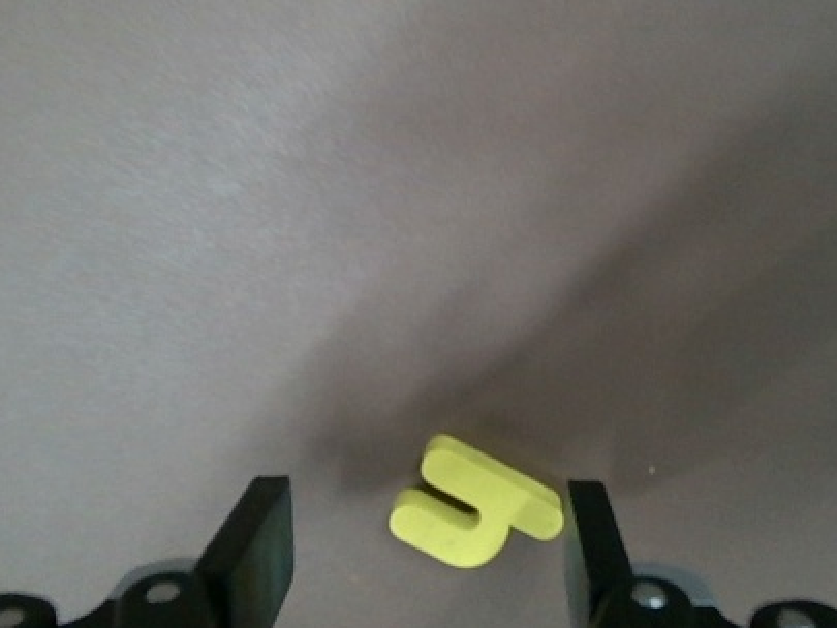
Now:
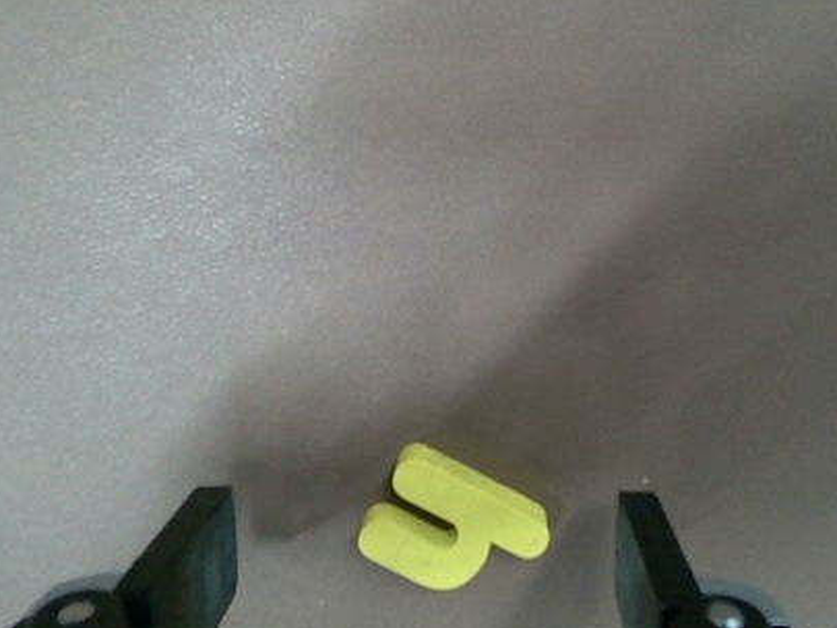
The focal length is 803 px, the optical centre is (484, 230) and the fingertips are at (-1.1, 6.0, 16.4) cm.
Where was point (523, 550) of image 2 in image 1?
[539, 532]
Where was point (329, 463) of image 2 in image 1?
[367, 452]
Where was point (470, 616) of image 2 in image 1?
[491, 593]
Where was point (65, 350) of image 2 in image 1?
[124, 348]
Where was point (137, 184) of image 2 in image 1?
[190, 198]
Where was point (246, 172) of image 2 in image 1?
[290, 189]
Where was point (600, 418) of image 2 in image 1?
[608, 412]
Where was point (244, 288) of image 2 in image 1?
[287, 293]
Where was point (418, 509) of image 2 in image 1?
[444, 495]
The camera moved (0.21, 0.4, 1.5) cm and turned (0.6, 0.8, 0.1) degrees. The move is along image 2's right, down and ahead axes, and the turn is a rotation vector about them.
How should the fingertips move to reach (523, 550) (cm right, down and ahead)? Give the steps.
Match in image 1: (539, 532)
Lens distortion: small, but the point shifts too little to triangulate reliably
Depth by eye ≈ 15.7 cm
Right of the camera = (x - centre x) · depth / focal length = (523 - 484) · 15.7 / 803 = 0.8 cm
Down from the camera = (y - centre y) · depth / focal length = (550 - 230) · 15.7 / 803 = 6.3 cm
Offset = (right, down, depth) - fingertips = (0.8, 6.3, 15.7) - (-1.1, 6.0, 16.4) = (1.9, 0.3, -0.7) cm
Between the fingers? yes
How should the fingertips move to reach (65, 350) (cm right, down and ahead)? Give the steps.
Match in image 1: (124, 348)
Lens distortion: small
With the camera's turn undone = (124, 348) rotated by (-0.6, -0.8, -0.1) degrees = (110, 358)
Disparity in x = 110 - 65 = 45 px
Pixels from centre = 110 - 484 = -374 px
Depth = (focal length · move right - pixels from centre · move ahead) / disparity = (803 · 0.21 - (-374) · 1.5) / 45 = (168.63 - (-561)) / 45 = 729.63 / 45 = 16.2 cm
Right of the camera = (x - centre x) · depth / focal length = (65 - 484) · 16.2 / 803 = -8.5 cm
Down from the camera = (y - centre y) · depth / focal length = (350 - 230) · 16.2 / 803 = 2.4 cm
Offset = (right, down, depth) - fingertips = (-8.5, 2.4, 16.2) - (-1.1, 6.0, 16.4) = (-7.4, -3.6, -0.2) cm
Between the fingers? no
